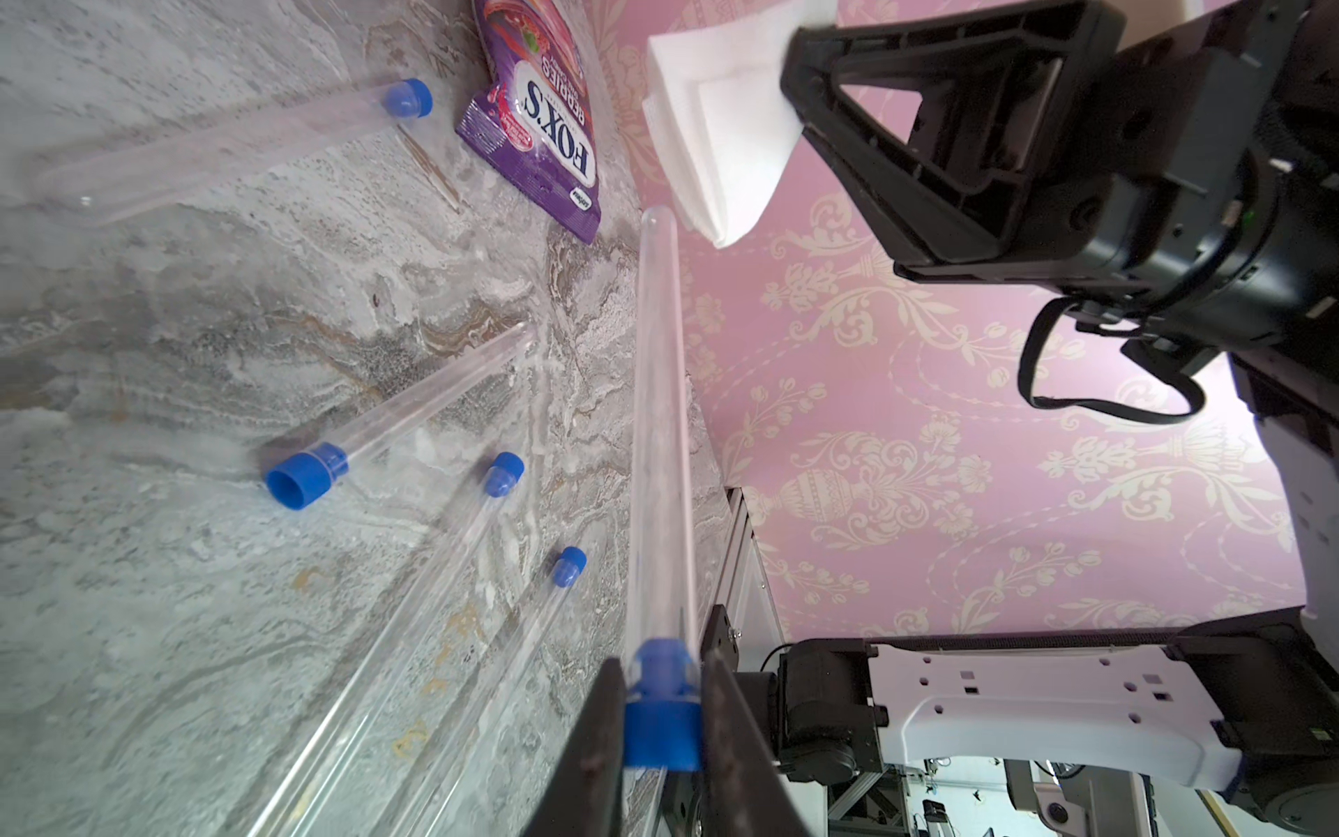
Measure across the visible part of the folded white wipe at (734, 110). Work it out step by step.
Physical size ≈ 4.7 cm
Edge pixels: (648, 83), (801, 131)
Size in pixels = sqrt((801 - 648)^2 + (131 - 83)^2) = 160 px
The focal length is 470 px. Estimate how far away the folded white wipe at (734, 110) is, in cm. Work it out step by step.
Depth = focal length * physical size / size in pixels = 470 * 4.7 / 160 = 13.8 cm
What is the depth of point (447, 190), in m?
0.254
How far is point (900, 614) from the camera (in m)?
0.706
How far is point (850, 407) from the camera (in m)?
0.625
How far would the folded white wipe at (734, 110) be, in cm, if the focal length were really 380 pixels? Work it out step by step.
Depth = focal length * physical size / size in pixels = 380 * 4.7 / 160 = 11.2 cm
